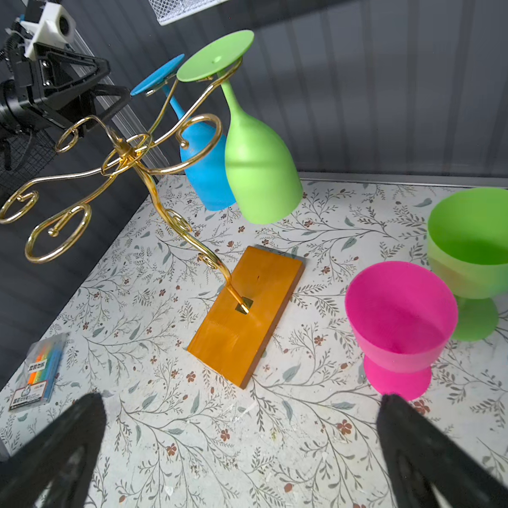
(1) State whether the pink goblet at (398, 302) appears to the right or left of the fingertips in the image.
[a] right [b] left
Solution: [a]
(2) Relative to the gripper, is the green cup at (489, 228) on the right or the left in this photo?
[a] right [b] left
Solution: [a]
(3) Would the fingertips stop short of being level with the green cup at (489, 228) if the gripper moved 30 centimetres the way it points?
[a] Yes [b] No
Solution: [b]
